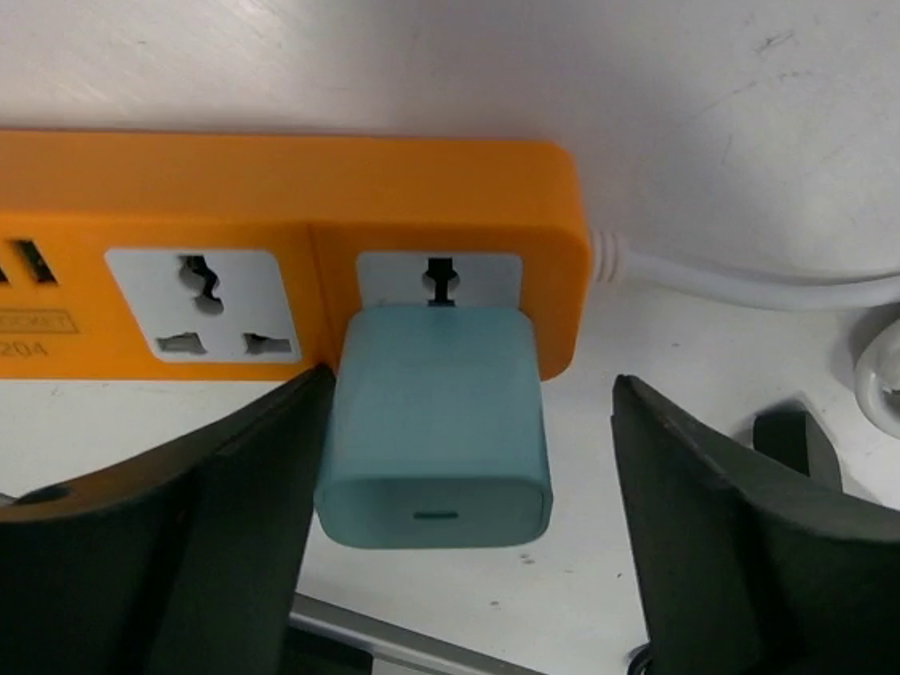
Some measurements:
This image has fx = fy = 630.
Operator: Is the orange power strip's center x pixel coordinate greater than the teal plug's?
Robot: no
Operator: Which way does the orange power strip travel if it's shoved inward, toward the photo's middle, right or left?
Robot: right
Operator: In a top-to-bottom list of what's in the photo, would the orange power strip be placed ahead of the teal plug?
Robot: yes
